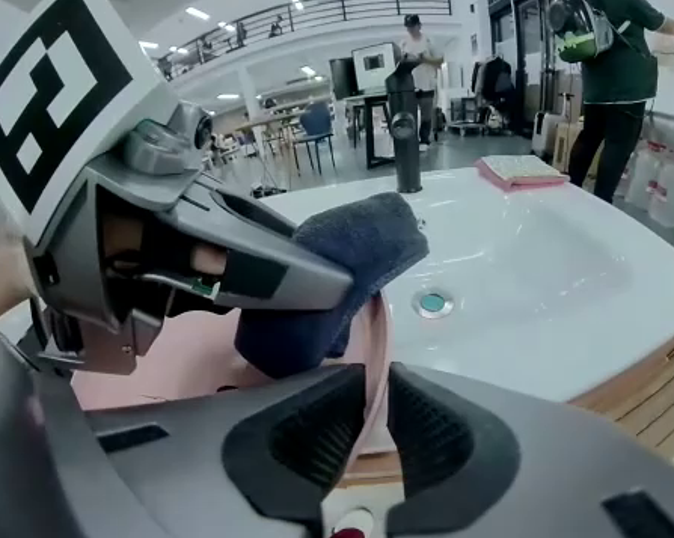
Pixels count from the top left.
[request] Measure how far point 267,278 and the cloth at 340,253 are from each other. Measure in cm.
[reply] The cloth at 340,253 lies at a distance from point 267,278 of about 4.7 centimeters.
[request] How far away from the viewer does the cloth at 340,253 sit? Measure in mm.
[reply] Measured from the camera, the cloth at 340,253 is 130 millimeters away.
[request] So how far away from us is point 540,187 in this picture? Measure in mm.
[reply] The camera sees point 540,187 at a depth of 271 millimeters.
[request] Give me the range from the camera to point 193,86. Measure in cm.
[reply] Along the camera's viewing axis, point 193,86 is 374.2 centimeters out.
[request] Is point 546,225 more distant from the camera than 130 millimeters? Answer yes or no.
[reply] yes
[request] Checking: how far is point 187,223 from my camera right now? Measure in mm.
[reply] From the viewpoint of this photo, point 187,223 is 76 millimeters away.
